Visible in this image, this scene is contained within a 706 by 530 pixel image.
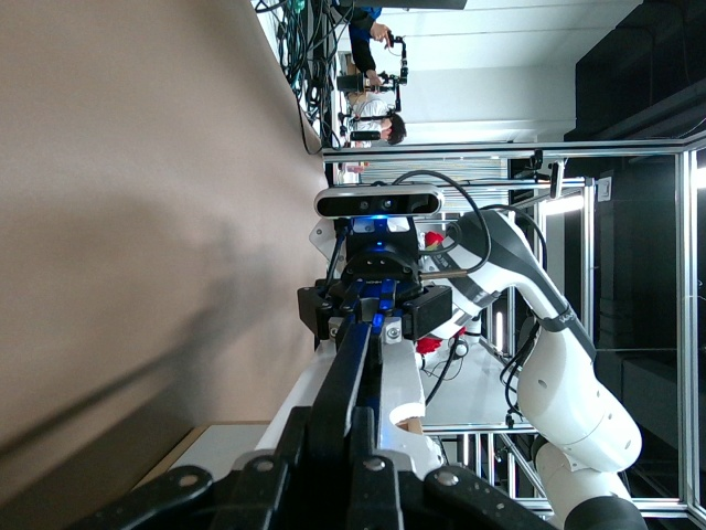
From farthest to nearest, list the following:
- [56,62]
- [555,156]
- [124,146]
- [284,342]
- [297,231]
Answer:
[555,156]
[297,231]
[284,342]
[124,146]
[56,62]

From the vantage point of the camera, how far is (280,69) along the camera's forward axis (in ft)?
2.79

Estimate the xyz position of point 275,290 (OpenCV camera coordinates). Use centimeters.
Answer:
(-14.6, 3.8, 77.1)

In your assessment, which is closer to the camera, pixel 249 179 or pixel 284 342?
pixel 249 179

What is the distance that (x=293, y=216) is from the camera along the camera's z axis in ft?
3.13

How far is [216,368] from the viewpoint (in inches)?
19.57

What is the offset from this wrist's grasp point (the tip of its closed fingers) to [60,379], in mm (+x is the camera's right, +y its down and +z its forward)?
(-168, 3, 90)

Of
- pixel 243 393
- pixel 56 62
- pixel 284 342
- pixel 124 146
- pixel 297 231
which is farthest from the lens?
pixel 297 231

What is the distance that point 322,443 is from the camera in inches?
5.12

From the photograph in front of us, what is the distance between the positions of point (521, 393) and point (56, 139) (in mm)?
579

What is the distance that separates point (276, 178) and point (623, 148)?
117.5 cm

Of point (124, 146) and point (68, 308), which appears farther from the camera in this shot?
point (124, 146)

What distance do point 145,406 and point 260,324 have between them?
334mm

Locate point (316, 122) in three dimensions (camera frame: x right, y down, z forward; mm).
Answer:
(-125, -456, 1319)

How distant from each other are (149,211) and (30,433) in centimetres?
18.6

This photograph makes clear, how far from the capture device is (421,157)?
1.41 metres

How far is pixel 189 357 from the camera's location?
1.409 feet

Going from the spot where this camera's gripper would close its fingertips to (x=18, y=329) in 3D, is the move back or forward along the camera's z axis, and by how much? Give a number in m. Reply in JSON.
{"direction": "forward", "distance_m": 0.060}

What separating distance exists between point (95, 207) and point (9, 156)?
69 millimetres

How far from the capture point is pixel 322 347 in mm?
278

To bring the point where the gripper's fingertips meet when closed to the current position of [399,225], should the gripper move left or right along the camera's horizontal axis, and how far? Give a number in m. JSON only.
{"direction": "right", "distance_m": 0.048}

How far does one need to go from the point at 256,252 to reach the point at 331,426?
0.56m

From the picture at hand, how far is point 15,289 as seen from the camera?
0.23m

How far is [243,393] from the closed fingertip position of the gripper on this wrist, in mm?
463

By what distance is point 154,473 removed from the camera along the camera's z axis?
357 millimetres

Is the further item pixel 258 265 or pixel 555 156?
pixel 555 156

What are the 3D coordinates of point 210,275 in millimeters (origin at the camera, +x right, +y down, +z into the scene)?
(-166, 6, 484)
